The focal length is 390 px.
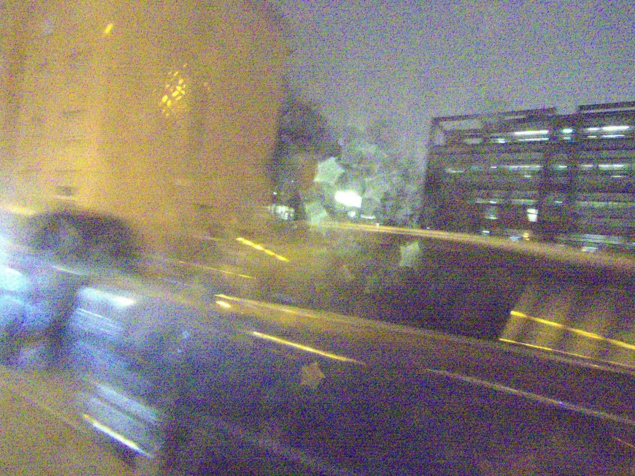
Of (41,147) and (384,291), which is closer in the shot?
(384,291)

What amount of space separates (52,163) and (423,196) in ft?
92.1

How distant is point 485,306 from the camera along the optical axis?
66.5 inches

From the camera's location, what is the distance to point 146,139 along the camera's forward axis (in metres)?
18.9

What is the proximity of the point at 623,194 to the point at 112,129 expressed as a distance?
1640 inches

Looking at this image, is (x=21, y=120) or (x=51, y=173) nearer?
(x=51, y=173)

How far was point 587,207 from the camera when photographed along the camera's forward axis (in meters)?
38.1

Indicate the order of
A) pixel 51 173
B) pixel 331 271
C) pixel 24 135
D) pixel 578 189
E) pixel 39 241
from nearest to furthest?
pixel 331 271
pixel 39 241
pixel 51 173
pixel 24 135
pixel 578 189

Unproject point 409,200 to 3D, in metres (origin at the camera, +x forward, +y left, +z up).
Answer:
(37.63, -8.72, 3.35)

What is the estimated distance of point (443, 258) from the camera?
6.20 feet

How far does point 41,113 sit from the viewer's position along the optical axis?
20.2 metres

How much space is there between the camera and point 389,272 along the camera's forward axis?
190cm

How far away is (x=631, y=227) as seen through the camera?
3628 centimetres

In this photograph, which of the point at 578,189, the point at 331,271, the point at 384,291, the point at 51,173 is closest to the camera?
the point at 384,291

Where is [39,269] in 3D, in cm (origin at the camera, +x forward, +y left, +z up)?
(376, 277, -30)

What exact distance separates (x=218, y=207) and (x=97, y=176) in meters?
7.52

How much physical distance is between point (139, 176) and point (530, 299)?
19827 mm

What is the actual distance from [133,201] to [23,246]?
1617 centimetres

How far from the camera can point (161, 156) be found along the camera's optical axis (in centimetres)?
1971

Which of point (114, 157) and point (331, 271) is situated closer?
point (331, 271)

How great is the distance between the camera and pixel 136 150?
18507 mm

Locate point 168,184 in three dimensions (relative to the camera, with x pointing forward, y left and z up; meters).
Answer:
(20.25, 7.79, 2.69)

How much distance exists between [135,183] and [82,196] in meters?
2.36
